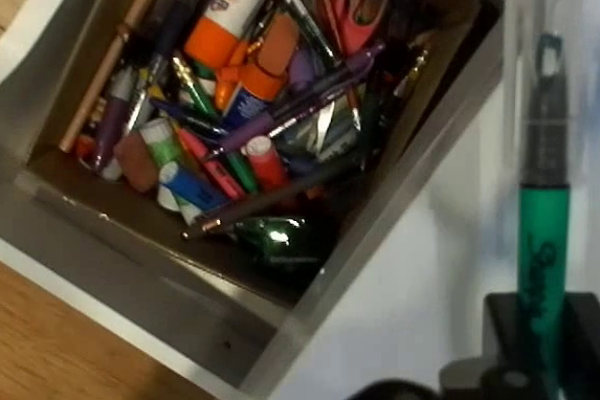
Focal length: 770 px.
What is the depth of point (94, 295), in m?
0.481
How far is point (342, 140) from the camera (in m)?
0.522
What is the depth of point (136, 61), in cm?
49.1
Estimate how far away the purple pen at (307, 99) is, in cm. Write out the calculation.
Real size ≈ 12.3 cm
Edge pixels: (216, 157), (375, 58)
Apparent size = sqrt((375 - 216)^2 + (157 - 58)^2) = 187 px
Distance from the camera = focal length * real size / apparent size = 770 * 12.3 / 187 = 50.6 cm
